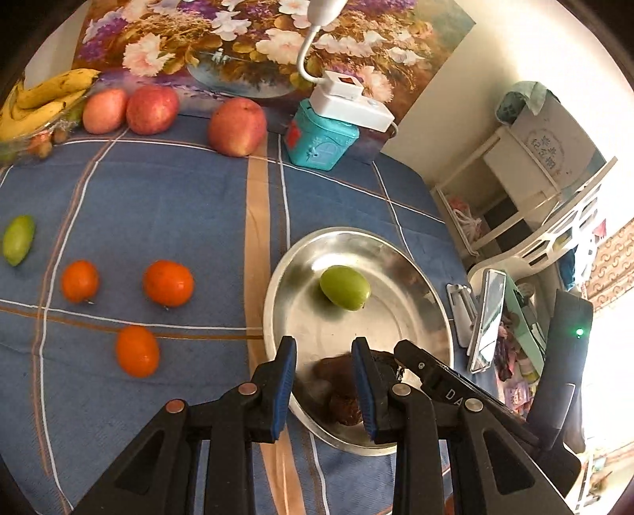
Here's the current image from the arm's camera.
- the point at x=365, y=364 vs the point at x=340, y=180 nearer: the point at x=365, y=364
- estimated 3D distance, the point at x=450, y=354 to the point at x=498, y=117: 55.4 centimetres
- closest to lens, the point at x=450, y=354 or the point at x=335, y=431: the point at x=335, y=431
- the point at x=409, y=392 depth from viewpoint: 7.3 centimetres
